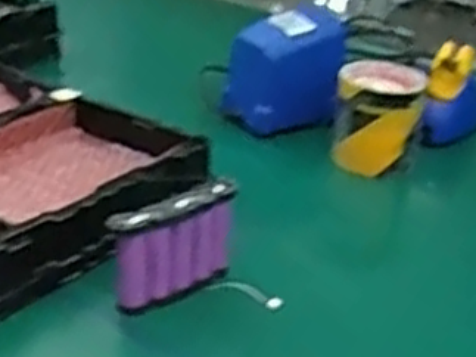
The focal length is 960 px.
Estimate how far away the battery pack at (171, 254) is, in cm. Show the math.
Endpoints: (232, 182), (119, 309)
Physical span ≈ 13.0 cm
Span in pixels = √((232 − 119)² + (309 − 182)²) = 170 px
Distance from the camera = focal length × physical span ÷ span in pixels = 960 × 13.0 ÷ 170 = 73.4 cm
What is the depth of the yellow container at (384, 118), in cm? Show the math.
Endpoints: (374, 59), (374, 178)
Physical span ≈ 12.3 cm
Span in pixels = 178 − 59 = 119 px
Distance from the camera = focal length × physical span ÷ span in pixels = 960 × 12.3 ÷ 119 = 99.2 cm
